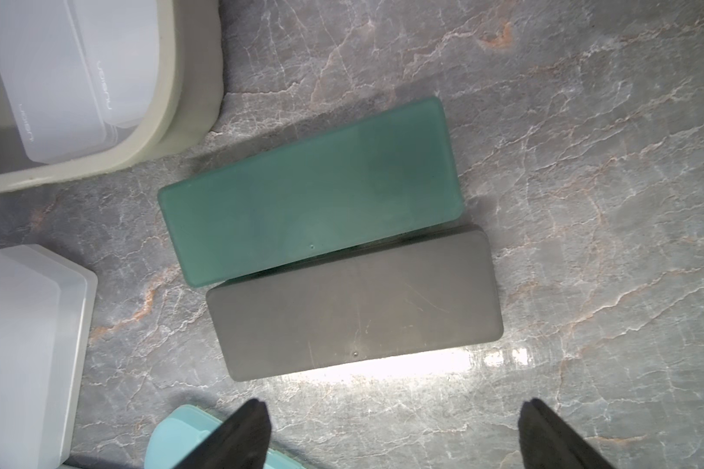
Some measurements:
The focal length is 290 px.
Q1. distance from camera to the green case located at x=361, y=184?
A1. about 17.3 centimetres

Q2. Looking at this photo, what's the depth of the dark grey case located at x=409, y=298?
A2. about 18.0 centimetres

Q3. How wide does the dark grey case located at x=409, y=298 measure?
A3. about 6.4 centimetres

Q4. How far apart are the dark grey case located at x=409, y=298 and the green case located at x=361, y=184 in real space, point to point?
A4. about 7.1 centimetres

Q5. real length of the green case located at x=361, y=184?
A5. about 18.7 centimetres

